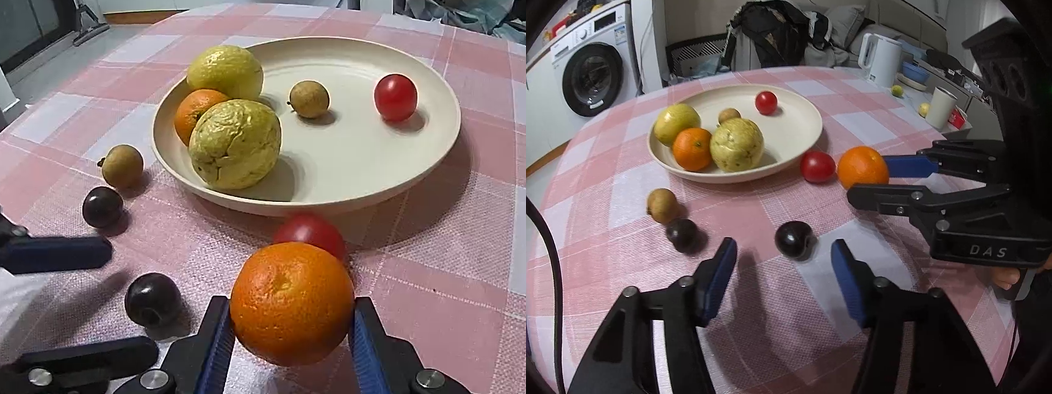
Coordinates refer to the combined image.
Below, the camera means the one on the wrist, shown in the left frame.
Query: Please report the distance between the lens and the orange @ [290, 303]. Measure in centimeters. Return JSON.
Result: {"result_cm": 10.7}
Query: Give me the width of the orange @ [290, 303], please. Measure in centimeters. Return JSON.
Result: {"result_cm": 3.8}
